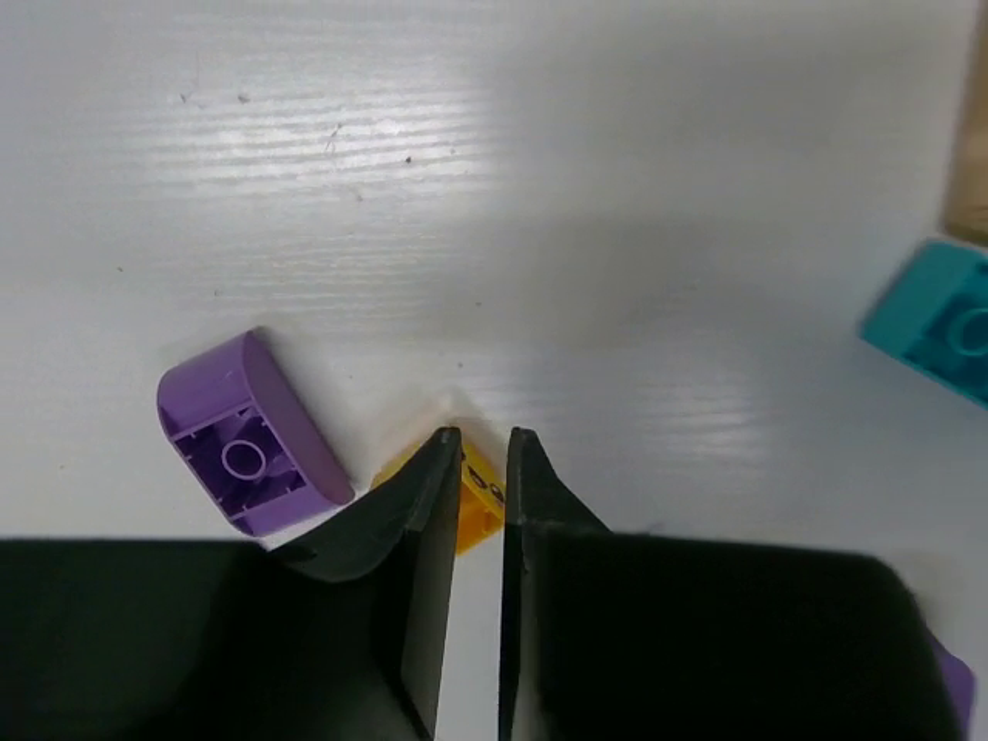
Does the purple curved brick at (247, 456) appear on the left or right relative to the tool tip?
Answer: Left.
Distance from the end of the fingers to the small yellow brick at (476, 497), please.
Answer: 3.8cm.
